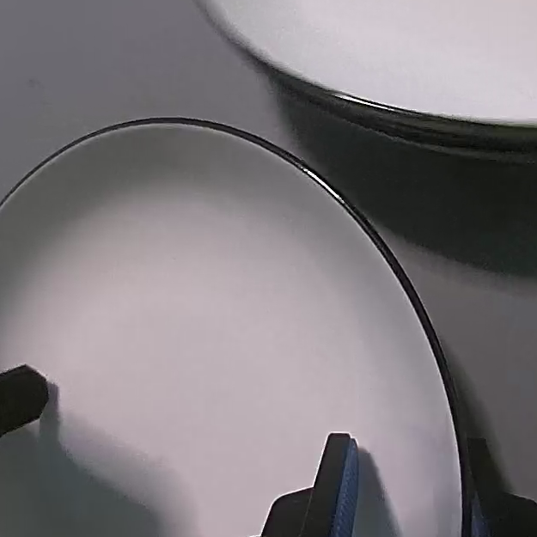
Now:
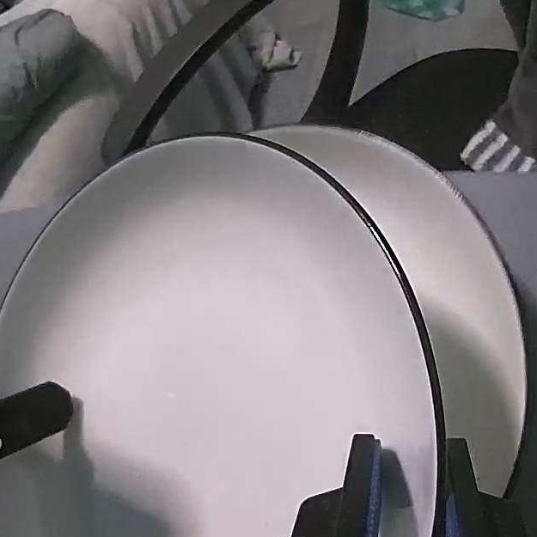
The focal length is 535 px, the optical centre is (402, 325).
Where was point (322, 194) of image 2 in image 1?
moved
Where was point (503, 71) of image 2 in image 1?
out of view
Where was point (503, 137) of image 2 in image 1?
out of view
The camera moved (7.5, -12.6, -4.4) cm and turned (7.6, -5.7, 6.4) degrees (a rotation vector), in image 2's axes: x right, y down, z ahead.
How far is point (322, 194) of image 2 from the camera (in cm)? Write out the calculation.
In image 1: it moved, so can't triangulate
Estimated depth ≈ 12.3 cm
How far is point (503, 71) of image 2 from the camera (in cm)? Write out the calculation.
In image 1: out of view, so can't triangulate
Estimated depth ≈ 43.9 cm
